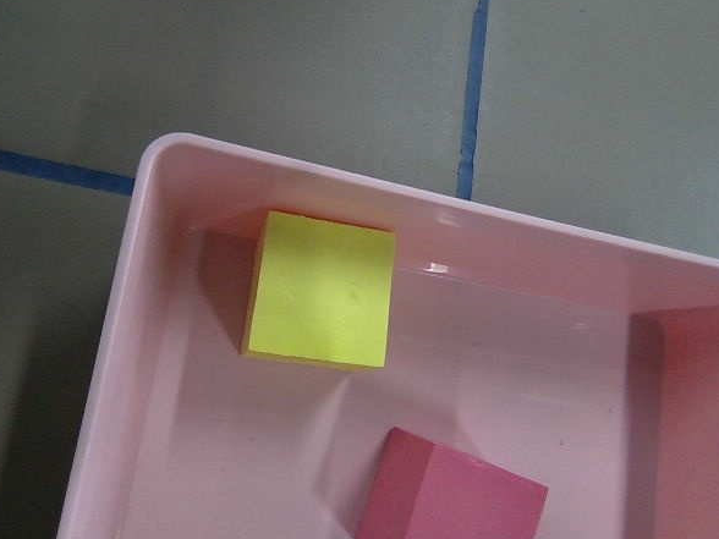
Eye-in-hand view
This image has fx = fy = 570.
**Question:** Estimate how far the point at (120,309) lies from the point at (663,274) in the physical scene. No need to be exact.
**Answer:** roughly 0.25 m

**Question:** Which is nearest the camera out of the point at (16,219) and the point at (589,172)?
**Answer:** the point at (16,219)

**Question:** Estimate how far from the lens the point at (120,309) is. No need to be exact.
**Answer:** roughly 0.20 m

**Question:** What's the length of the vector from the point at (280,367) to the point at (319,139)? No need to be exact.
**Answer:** roughly 0.13 m

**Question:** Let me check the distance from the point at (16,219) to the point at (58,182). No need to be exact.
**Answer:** roughly 0.03 m

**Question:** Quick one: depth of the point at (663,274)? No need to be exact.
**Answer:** roughly 0.28 m

